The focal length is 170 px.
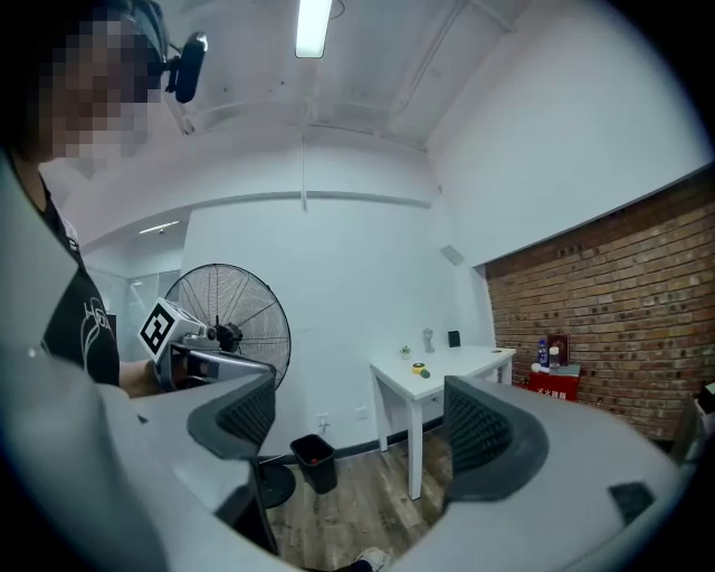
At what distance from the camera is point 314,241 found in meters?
1.233

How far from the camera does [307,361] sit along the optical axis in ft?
3.498

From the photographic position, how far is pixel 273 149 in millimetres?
1239

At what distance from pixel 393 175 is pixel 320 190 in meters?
0.776

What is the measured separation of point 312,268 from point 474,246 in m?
1.402

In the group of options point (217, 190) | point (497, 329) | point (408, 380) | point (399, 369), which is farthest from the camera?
point (497, 329)

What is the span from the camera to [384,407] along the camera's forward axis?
1124 millimetres

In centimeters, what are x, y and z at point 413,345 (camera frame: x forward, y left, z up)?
(127.1, -45.1, -45.9)

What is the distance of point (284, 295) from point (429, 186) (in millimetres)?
1803

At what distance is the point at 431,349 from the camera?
1202 millimetres

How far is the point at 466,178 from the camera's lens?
125.3 centimetres

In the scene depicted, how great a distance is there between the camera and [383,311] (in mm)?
1262

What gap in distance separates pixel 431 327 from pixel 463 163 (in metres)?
1.585

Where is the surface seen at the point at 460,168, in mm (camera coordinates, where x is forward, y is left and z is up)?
(1280, -1004, 1168)

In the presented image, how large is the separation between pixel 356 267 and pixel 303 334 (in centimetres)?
62.4

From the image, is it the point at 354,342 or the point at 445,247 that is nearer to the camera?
the point at 354,342

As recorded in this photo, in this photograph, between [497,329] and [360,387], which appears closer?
[360,387]

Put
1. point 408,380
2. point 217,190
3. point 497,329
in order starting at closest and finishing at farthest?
point 408,380 → point 217,190 → point 497,329

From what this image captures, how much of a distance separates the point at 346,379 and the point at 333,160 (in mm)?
1876

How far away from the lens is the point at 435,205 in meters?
1.571

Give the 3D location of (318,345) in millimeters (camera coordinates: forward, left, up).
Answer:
(1107, 263, -394)

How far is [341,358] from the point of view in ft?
3.696

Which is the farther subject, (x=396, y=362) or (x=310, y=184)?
(x=310, y=184)
